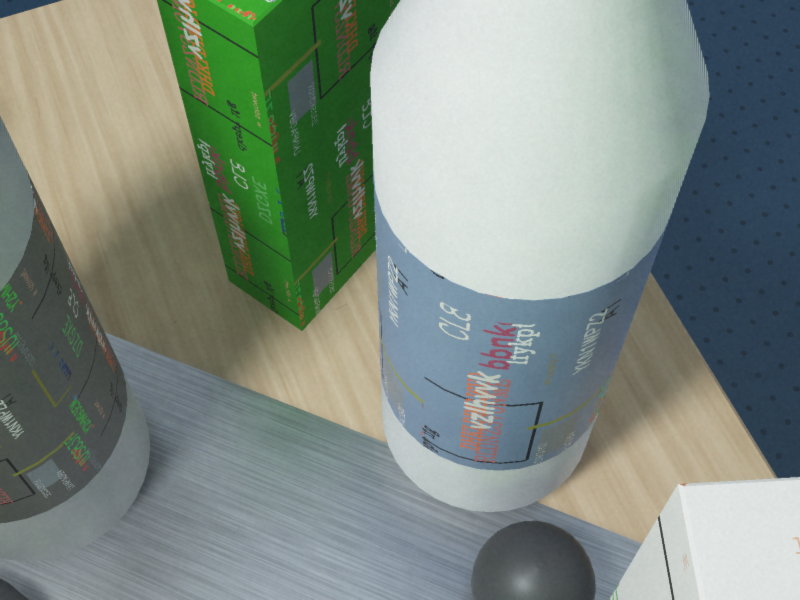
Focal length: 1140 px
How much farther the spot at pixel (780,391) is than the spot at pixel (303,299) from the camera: 66.4 cm.
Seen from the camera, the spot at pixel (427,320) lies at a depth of 29.6 cm.
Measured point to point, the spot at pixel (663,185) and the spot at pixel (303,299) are 20.0 cm apart.
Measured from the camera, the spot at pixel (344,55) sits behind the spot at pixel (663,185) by 9.7 cm.
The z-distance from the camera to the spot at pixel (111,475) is 37.5 cm.
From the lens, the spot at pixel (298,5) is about 30.6 cm away.
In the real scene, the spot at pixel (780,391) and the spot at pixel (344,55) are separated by 84.9 cm, point to point.
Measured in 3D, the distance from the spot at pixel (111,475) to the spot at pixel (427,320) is 13.9 cm.
